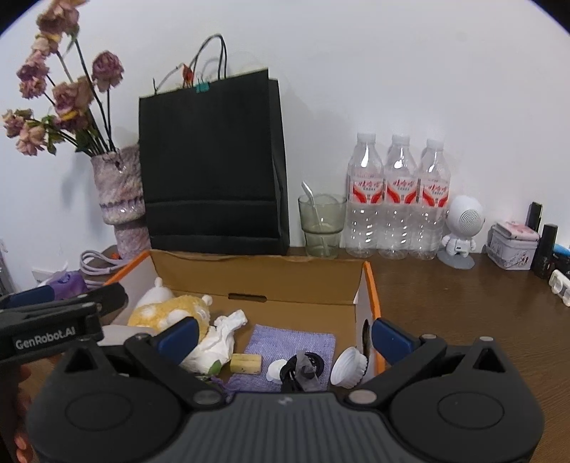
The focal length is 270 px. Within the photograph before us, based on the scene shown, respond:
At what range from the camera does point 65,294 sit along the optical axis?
295 millimetres

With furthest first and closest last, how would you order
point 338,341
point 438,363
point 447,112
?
point 447,112, point 338,341, point 438,363

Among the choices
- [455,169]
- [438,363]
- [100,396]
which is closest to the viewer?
[100,396]

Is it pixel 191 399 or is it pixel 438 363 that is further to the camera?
pixel 438 363

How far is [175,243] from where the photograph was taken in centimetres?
45.8

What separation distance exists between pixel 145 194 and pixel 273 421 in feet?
1.564

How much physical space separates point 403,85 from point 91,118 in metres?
0.564

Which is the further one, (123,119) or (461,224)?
(123,119)

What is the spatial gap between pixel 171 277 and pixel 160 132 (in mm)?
247

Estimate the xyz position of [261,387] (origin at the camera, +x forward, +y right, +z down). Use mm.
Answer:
(238, -24, 129)

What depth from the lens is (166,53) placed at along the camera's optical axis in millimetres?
392

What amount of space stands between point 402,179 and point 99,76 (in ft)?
1.757

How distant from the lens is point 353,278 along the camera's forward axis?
0.334 meters

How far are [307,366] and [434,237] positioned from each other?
0.359 metres

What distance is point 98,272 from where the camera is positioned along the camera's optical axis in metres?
0.452

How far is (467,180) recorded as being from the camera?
0.421 m

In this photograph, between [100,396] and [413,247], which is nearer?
[100,396]

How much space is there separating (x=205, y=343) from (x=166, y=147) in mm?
325

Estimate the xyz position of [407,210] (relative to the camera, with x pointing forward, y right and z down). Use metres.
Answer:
(0.424, 0.211, -0.080)

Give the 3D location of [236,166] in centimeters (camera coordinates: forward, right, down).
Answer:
(38.0, -7.6, -13.6)

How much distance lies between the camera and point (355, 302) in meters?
0.348

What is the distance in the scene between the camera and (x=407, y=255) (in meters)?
0.478

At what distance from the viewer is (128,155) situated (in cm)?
41.5
